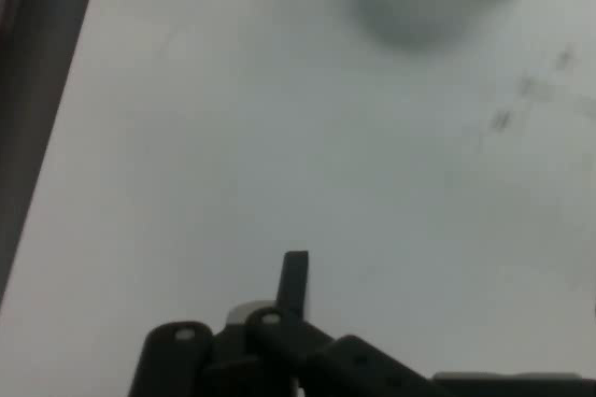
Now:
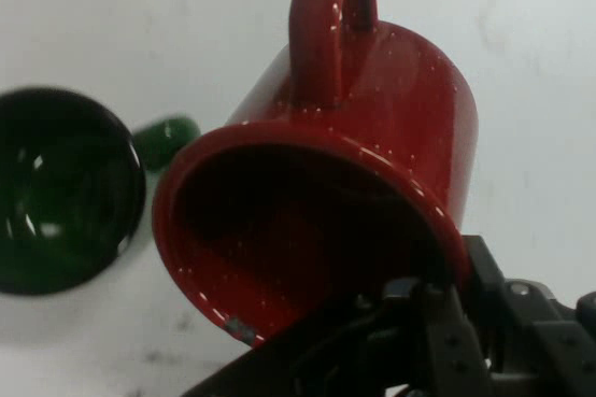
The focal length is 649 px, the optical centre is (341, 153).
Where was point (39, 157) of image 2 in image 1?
out of view
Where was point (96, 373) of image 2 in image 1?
[466, 90]
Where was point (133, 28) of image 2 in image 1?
out of view
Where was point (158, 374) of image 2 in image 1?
[524, 102]
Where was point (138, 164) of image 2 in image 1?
out of view
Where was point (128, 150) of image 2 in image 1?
out of view
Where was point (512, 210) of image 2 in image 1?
out of view
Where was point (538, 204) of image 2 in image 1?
out of view
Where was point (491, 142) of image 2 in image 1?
out of view
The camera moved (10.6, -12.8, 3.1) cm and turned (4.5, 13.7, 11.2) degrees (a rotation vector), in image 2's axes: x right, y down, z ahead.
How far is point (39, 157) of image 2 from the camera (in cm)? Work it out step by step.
Same point in image 1: out of view, so can't triangulate
Depth by eye ~ 34.4 cm
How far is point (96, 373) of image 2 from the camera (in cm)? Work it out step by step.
Same point in image 1: (466, 90)
Lens distortion: small
Corrected for the turn = (466, 90) rotated by (-4.5, -13.7, -11.2) degrees = (301, 134)
Disparity in y = 134 - 373 = -239 px
Pixels from centre = 134 - 153 = -19 px
Depth = (focal length * move down - pixels from centre * move ahead) / disparity = (649 * (-12.8) - (-19) * 3.1) / (-239) = (-8307.2 - (-58.9)) / (-239) = -8248.3 / (-239) = 34.5 cm
